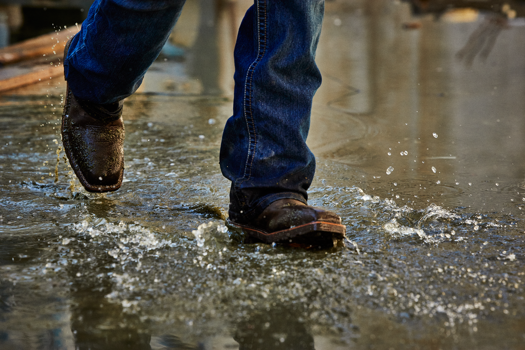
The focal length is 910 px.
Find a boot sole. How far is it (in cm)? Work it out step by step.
Location: (298, 233)
Edges: (227, 222), (344, 233)
Size in pixels = √((344 − 227)² + (233 − 222)²) = 118 px
Real size ≈ 18.5 cm
Depth = focal length × real size ÷ size in pixels = 910 × 18.5 ÷ 118 = 142.7 cm
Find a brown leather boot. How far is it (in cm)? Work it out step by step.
Location: (94, 142)
Edges: (67, 43), (106, 191)
Size in pixels = √((106 − 67)² + (191 − 43)²) = 153 px
Real size ≈ 28.1 cm
Depth = focal length × real size ÷ size in pixels = 910 × 28.1 ÷ 153 = 167.1 cm
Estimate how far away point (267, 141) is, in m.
1.521
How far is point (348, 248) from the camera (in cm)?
142.5
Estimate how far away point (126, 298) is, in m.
1.241
